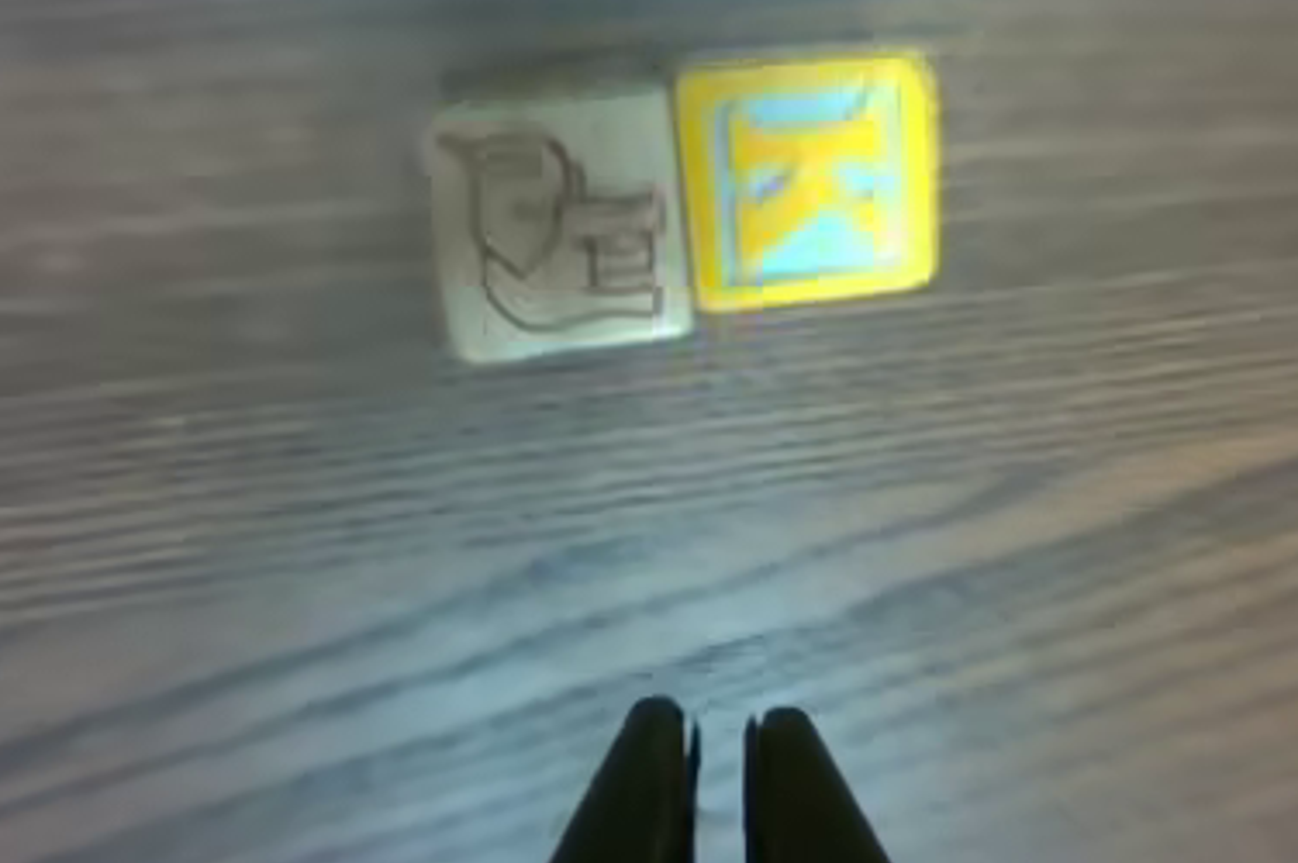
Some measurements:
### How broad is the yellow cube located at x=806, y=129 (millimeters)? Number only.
31

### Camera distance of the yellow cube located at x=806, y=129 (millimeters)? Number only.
135

